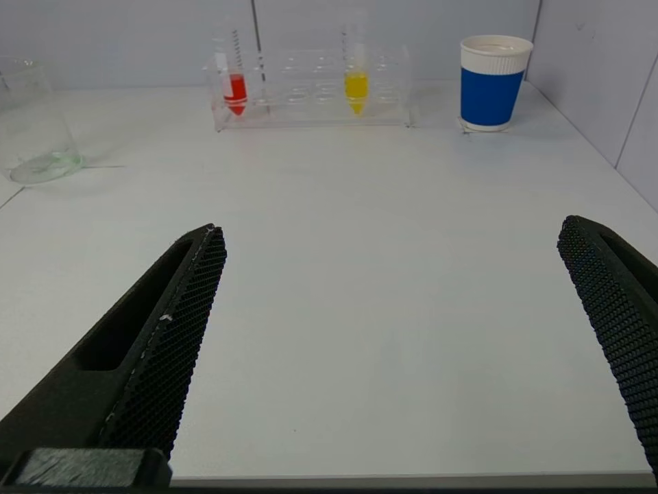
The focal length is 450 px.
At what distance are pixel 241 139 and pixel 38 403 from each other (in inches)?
19.13

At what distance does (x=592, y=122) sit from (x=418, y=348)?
1.228ft

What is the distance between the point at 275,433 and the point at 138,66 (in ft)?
2.104

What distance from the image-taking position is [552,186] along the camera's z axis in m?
0.412

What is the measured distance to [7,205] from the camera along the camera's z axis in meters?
0.440

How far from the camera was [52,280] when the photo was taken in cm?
34.6

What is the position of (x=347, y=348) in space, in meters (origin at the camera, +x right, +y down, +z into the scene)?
(0.012, 0.063, 0.275)

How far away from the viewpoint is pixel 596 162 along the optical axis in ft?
1.469

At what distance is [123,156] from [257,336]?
1.087ft

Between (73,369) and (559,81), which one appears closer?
(73,369)

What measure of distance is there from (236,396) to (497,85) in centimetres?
41.2

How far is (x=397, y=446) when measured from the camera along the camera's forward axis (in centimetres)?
22.2

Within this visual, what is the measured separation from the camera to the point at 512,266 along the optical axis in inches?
12.84

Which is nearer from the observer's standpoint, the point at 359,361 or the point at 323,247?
the point at 359,361

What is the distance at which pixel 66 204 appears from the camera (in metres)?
0.435

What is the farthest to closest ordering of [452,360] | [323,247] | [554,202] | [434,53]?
[434,53]
[554,202]
[323,247]
[452,360]

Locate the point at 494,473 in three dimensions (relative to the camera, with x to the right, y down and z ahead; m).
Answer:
(0.080, 0.109, 0.208)

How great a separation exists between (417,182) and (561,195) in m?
0.134

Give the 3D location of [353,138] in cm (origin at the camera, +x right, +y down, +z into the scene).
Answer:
(2.9, -12.5, 51.7)

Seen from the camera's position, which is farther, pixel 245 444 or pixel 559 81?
pixel 559 81

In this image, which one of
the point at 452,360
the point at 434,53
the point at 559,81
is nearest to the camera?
the point at 452,360

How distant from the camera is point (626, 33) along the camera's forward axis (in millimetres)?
413

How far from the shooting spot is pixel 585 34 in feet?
1.605
